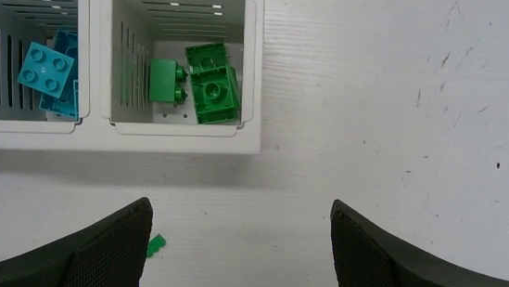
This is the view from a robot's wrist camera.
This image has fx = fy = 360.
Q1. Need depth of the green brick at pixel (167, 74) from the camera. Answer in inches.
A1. It's roughly 10.8in from the lens.

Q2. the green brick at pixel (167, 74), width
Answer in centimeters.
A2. 2.8cm, roughly.

